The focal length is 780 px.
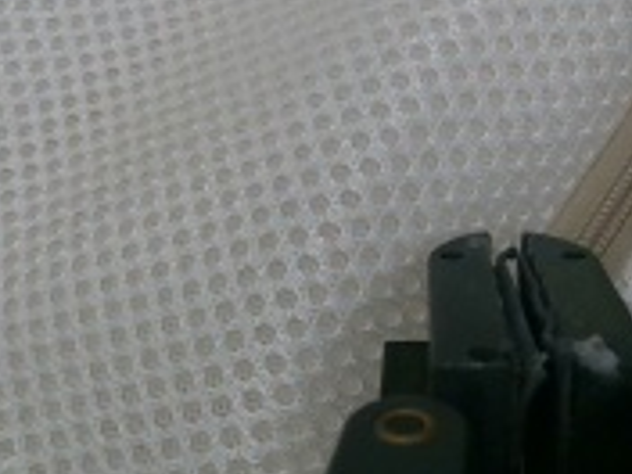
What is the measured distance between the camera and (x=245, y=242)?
119mm

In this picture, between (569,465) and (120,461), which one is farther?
(120,461)

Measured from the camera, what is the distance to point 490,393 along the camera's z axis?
7.6 centimetres

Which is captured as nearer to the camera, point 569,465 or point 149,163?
point 569,465

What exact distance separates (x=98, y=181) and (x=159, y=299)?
0.03m

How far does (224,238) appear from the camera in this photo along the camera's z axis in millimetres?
120

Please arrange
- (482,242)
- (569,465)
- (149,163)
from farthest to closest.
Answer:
(149,163) → (482,242) → (569,465)

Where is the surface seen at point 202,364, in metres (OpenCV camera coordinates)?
(-0.015, 0.018, 0.113)

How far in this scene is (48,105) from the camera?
6.00 inches

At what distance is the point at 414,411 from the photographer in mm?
72

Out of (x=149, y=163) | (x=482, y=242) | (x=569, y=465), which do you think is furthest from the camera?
(x=149, y=163)

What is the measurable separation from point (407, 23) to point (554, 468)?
76mm

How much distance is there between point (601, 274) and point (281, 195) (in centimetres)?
5.1

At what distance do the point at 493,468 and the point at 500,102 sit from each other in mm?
63

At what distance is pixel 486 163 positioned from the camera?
0.12 m

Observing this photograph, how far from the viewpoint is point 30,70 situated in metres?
0.16

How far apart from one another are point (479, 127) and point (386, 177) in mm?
17

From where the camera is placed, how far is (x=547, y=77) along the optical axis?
12.1cm

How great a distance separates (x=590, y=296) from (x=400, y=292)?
0.120ft

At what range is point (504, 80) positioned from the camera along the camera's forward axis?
120 mm

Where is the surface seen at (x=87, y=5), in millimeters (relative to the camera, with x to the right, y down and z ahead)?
(-44, -45, 162)

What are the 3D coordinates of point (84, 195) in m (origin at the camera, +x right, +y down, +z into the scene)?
(-0.038, -0.007, 0.139)

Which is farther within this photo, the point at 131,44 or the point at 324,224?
the point at 131,44
